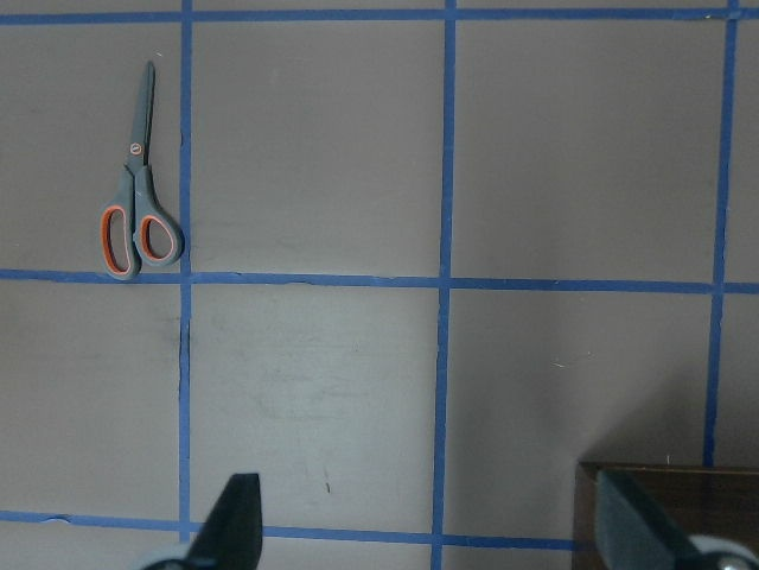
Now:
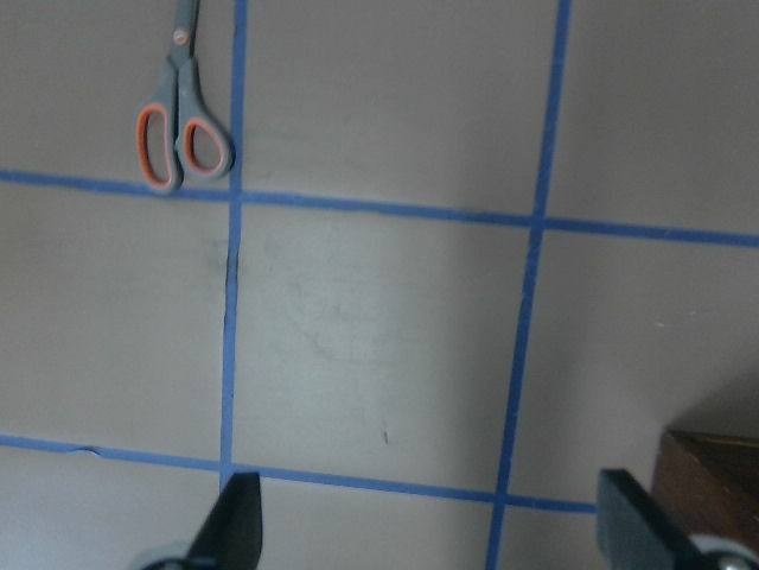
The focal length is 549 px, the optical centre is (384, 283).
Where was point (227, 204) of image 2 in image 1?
[178, 286]
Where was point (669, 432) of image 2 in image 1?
[580, 464]
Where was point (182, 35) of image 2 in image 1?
[137, 147]
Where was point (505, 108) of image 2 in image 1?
[407, 191]
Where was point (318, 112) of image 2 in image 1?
[252, 204]
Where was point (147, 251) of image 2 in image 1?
[111, 330]
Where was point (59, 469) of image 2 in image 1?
[33, 538]
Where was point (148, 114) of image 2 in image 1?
[111, 213]
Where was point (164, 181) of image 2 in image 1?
[124, 269]
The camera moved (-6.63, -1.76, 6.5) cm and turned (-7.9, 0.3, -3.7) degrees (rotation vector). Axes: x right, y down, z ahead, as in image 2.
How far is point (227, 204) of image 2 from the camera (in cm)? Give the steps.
Match in image 1: (178, 286)
Lens distortion: small
With the camera's turn undone = (178, 286) rotated by (7.9, -0.3, 3.7) degrees = (175, 196)
Disparity in x = 175 − 227 = -52 px
Pixels from centre = 175 − 384 = -209 px
Depth = (focal length × move right − pixels from centre × move ahead) ÷ disparity = (549 × (-6.63) − (-209) × 6.5) ÷ (-52) = (-3639.87 − (-1358.5)) ÷ (-52) = -2281.37 ÷ (-52) = 43.9 cm
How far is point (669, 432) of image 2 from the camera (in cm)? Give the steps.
Match in image 1: (580, 464)
Lens distortion: small
With the camera's turn undone = (580, 464) rotated by (7.9, -0.3, 3.7) degrees = (561, 395)
Disparity in x = 561 − 669 = -108 px
Pixels from centre = 561 − 384 = 177 px
Depth = (focal length × move right − pixels from centre × move ahead) ÷ disparity = (549 × (-6.63) − 177 × 6.5) ÷ (-108) = (-3639.87 − 1150.5) ÷ (-108) = -4790.37 ÷ (-108) = 44.4 cm
